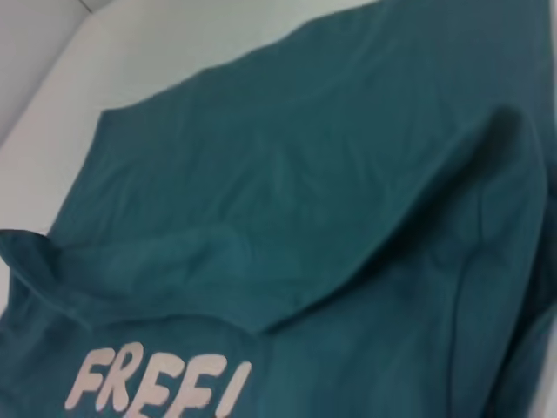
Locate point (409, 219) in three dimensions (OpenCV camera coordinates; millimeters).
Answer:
(75, 5, 314)

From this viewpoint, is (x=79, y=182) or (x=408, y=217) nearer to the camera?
(x=408, y=217)

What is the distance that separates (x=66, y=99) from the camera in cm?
87.1

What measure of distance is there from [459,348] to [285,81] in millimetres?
326

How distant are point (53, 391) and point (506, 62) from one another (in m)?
0.412

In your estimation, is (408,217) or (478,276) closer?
(478,276)

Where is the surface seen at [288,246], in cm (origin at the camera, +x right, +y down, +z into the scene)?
(0.4, 2.5, 36.4)

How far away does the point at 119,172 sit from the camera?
0.584 meters

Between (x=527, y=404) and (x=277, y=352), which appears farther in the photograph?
(x=277, y=352)

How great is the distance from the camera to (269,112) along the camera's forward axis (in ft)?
1.598

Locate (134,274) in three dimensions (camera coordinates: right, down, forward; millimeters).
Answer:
(-127, 54, 450)

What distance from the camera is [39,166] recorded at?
760 mm

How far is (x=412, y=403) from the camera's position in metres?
0.250

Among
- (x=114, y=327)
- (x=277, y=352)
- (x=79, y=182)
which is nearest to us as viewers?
(x=277, y=352)

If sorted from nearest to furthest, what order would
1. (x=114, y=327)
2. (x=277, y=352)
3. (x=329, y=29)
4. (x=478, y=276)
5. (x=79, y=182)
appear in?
1. (x=478, y=276)
2. (x=277, y=352)
3. (x=114, y=327)
4. (x=329, y=29)
5. (x=79, y=182)

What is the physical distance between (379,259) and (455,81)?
15.2 cm

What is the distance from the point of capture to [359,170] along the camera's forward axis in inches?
14.69

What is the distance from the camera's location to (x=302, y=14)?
575 mm

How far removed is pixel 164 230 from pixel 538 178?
0.303 m

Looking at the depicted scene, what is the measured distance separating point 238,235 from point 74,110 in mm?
534

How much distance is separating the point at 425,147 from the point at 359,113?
0.264 feet

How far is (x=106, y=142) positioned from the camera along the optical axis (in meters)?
0.651

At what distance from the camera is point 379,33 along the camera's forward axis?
467mm
